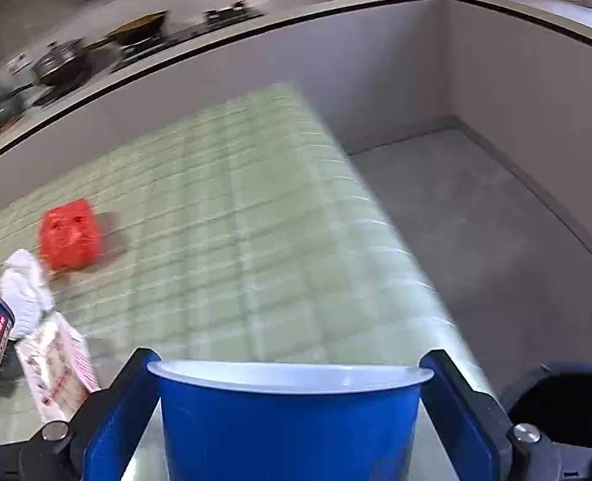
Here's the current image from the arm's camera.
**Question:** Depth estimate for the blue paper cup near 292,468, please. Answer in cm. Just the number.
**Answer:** 6.9

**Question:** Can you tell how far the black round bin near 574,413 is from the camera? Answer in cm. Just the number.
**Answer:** 35.7

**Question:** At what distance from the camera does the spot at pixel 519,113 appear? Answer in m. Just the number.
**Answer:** 1.282

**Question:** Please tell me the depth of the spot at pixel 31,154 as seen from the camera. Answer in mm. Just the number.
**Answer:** 1430

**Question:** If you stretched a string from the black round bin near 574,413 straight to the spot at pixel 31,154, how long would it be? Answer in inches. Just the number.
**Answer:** 80.4

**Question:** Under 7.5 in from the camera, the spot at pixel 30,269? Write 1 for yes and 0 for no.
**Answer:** 0

